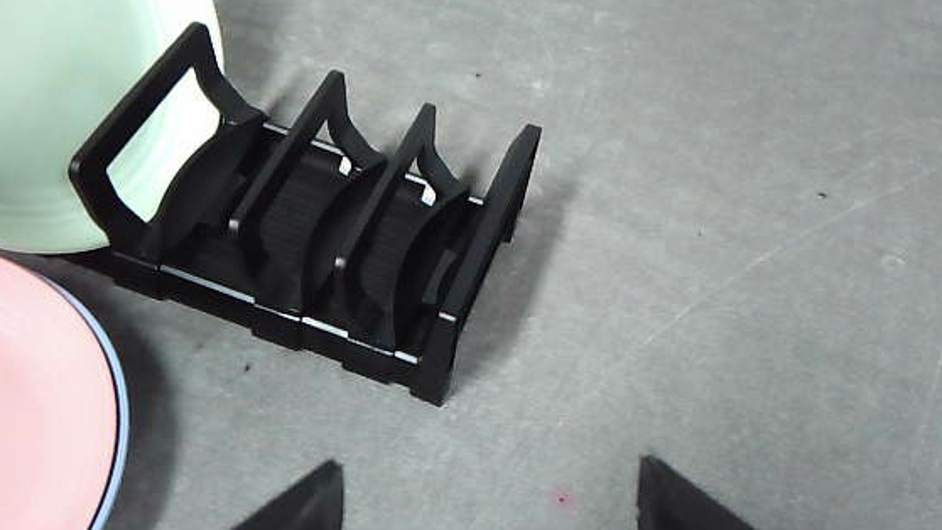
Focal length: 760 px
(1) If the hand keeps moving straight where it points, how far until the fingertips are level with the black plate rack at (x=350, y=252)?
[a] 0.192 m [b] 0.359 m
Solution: [a]
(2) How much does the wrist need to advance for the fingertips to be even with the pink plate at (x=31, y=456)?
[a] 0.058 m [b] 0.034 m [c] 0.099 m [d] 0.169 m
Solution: [d]
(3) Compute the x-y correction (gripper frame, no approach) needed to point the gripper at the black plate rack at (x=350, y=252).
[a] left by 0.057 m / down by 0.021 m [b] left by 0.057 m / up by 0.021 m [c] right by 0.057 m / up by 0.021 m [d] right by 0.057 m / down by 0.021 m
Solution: [a]
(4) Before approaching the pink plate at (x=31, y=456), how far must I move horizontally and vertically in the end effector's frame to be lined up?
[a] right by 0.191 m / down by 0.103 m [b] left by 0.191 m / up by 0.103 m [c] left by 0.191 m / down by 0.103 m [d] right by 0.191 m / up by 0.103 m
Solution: [c]
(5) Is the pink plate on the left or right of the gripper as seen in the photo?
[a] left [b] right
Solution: [a]
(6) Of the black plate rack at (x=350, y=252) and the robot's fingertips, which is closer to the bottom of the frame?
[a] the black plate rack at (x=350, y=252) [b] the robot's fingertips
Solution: [b]
